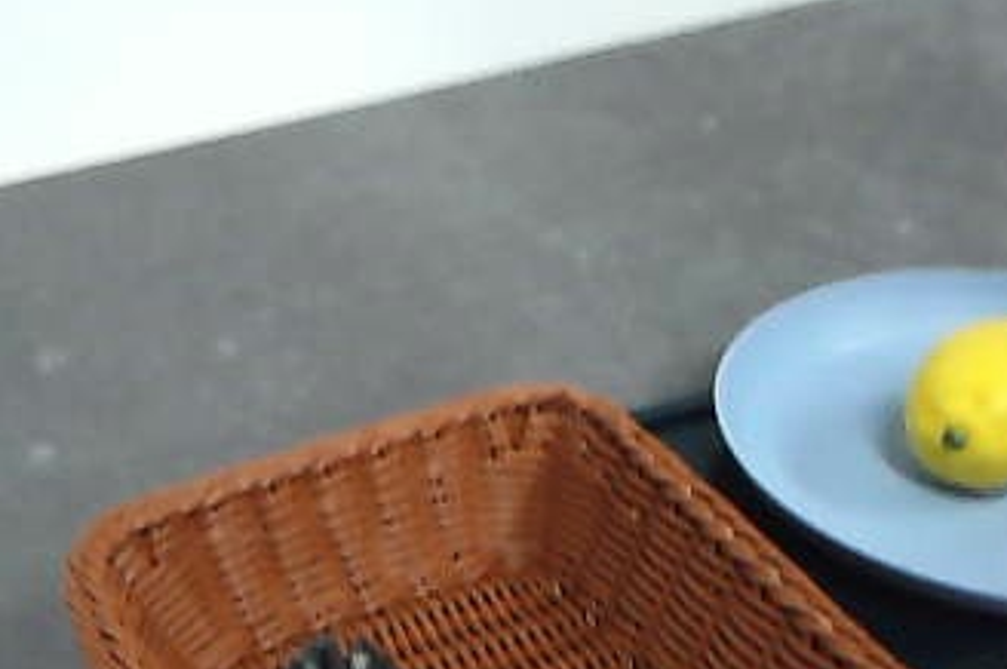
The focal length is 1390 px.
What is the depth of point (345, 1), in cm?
79.2
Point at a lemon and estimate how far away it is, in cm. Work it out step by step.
Position in the image: (996, 406)
Opposite edges: (996, 320), (996, 489)
Span in the image = 489 − 320 = 169 px
Physical span ≈ 6.1 cm
Distance from the camera = focal length × physical span / span in the image = 1390 × 6.1 / 169 = 50.2 cm
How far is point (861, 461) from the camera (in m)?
0.53
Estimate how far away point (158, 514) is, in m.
0.44
